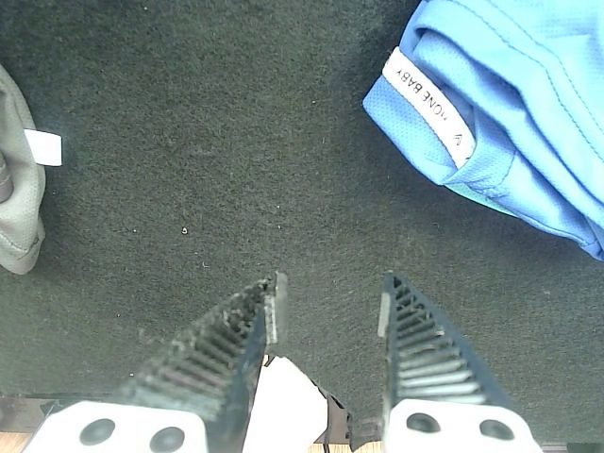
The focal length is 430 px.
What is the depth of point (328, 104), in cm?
20.1
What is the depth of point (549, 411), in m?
0.28
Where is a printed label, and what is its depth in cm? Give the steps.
Pixel: (406, 77)
Opposite edges: (391, 57), (470, 155)
Size in pixels = sqrt((470 - 391)**2 + (155 - 57)**2) = 126 px
Physical size ~ 4.9 cm
Depth = focal length * physical size / size in pixels = 430 * 4.9 / 126 = 16.7 cm
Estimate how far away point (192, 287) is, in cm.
25.2
